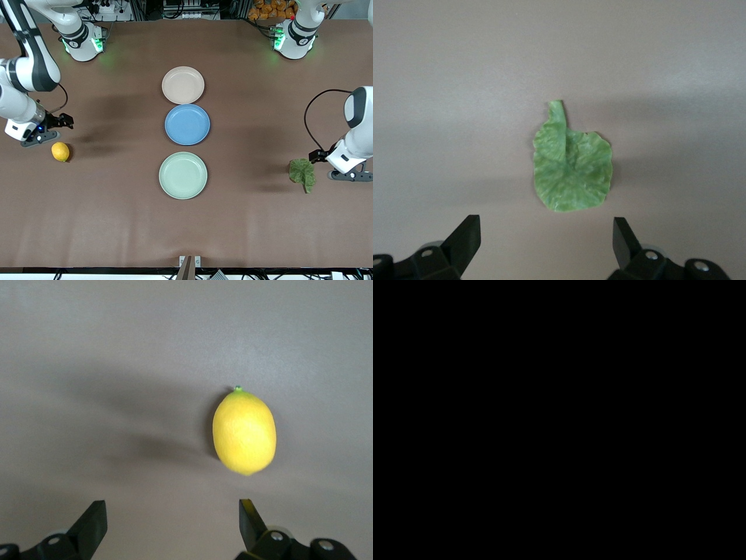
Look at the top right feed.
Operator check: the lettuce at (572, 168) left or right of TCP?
right
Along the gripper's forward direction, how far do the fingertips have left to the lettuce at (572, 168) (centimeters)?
13.6
